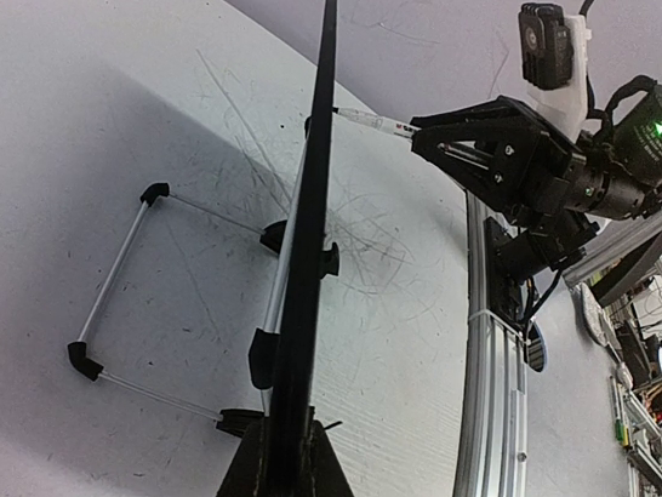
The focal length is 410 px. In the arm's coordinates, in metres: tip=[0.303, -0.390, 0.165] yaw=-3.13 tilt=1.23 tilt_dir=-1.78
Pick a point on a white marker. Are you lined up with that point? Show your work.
White marker: at (391, 126)
Spot straight below the gripper: (145, 476)
Gap right in the picture ≈ 0.080 m
Gap up in the picture ≈ 0.193 m
Picture right, in the arm's axes = (cos(yaw), sin(yaw)) = (cos(-3.13), sin(-3.13)) = (-1.000, -0.012)
Picture up, in the arm's axes = (-sin(yaw), cos(yaw)) = (0.012, -1.000)
Move = gap right * picture right + gap up * picture up = 0.080 * (-1.000, -0.012) + 0.193 * (0.012, -1.000) = (-0.078, -0.194) m
Goal = tip + move = (0.303, -0.390) + (-0.078, -0.194) = (0.225, -0.584) m
Length of the move = sqrt((-0.078)^2 + (-0.194)^2) = 0.209 m
Lined up (within 0.02 m)? 0.209 >= 0.02, so no
